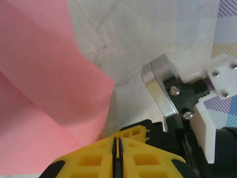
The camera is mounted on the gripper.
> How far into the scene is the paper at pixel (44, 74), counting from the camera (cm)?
11 cm.
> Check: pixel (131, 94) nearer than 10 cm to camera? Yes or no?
No.
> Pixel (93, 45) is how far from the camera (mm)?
132 mm.
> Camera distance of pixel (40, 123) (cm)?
11 cm.
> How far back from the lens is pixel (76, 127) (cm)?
13 cm.
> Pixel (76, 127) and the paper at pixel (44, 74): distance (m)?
0.06 m.
